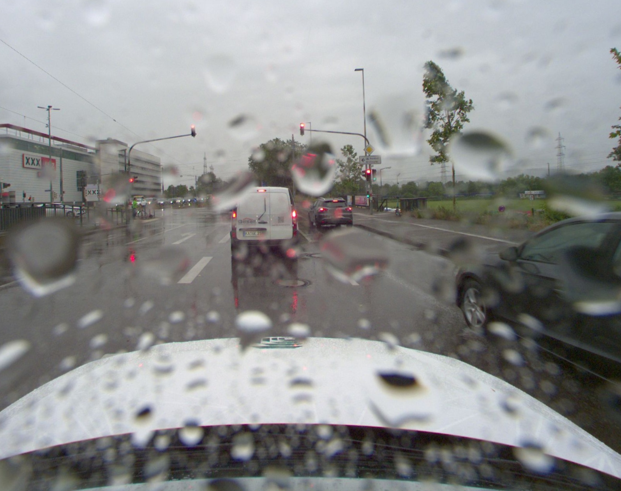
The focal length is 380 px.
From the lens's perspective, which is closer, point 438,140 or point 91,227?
point 91,227

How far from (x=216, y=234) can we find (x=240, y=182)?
4.72ft

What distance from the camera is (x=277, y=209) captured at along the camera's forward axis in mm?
9479

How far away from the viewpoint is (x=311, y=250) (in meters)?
10.4

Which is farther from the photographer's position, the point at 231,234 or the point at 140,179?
the point at 140,179

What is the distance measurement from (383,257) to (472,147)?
10.4 metres

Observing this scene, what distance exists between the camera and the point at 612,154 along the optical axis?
37772 mm

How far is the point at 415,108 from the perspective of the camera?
83.5 feet

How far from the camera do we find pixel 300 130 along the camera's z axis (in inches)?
1017

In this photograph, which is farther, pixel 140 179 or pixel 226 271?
pixel 140 179

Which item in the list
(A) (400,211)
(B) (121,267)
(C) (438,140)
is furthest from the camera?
(A) (400,211)

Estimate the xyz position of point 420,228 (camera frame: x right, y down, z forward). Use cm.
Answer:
(415, -70, 1518)

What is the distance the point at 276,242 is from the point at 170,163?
4471 centimetres

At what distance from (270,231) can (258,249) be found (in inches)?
21.1

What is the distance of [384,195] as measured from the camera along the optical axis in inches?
1072

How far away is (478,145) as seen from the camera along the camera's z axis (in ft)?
63.8

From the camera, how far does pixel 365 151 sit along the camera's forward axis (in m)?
26.8

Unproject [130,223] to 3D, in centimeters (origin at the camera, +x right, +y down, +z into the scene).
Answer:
(-1119, -132, 2227)

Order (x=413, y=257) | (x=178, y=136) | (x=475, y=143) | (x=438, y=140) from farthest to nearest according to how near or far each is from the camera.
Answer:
(x=178, y=136)
(x=438, y=140)
(x=475, y=143)
(x=413, y=257)

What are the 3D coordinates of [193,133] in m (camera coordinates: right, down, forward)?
(-8.23, -7.67, 24.86)

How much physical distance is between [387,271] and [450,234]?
14.6 m

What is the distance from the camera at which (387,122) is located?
26023 mm

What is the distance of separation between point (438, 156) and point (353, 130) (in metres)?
7.15
